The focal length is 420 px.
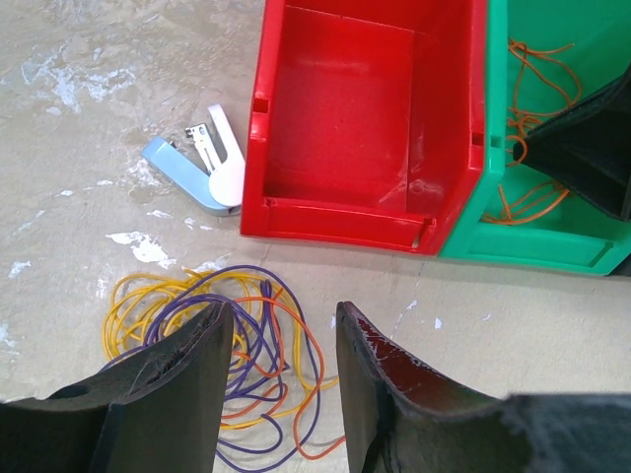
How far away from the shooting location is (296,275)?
273 mm

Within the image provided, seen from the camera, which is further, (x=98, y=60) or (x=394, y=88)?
(x=394, y=88)

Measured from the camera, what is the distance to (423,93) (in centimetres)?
28.5

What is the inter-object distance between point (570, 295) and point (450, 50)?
19.3cm

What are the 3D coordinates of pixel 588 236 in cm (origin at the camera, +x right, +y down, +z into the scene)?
(16.8, 0.0, 26.4)

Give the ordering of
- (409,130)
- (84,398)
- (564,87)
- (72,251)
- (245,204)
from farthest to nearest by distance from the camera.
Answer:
1. (564,87)
2. (409,130)
3. (72,251)
4. (245,204)
5. (84,398)

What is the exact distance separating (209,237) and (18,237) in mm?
111

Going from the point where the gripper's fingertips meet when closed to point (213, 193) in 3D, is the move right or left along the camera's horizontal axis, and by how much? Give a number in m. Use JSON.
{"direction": "left", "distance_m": 0.047}

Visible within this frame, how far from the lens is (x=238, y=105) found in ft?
0.922

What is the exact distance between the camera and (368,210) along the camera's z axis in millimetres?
235

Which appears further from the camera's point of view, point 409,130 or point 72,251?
point 409,130

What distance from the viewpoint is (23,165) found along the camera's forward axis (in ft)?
0.820

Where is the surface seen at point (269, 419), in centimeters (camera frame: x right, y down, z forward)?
(-2.8, 11.2, 25.6)

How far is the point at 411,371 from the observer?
85 mm

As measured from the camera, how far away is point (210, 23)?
0.286 meters

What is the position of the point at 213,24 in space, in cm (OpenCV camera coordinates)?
(-7.0, -14.4, 28.6)

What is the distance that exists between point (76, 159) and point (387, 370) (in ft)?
0.810

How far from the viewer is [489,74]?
0.743 ft

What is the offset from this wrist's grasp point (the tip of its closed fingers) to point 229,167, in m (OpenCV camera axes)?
(-0.039, -0.067, 0.098)

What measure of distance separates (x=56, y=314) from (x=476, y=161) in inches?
9.82

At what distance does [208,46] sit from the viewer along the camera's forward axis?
0.283 m

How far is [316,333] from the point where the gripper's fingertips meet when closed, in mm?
128

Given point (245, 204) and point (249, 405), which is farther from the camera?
point (249, 405)

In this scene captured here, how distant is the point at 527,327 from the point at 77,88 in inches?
13.39

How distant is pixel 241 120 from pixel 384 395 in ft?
0.793

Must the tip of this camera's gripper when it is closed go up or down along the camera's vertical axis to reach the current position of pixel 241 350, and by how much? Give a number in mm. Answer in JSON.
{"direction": "down", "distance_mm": 43}

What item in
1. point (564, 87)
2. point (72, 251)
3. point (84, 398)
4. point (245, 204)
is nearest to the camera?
point (84, 398)
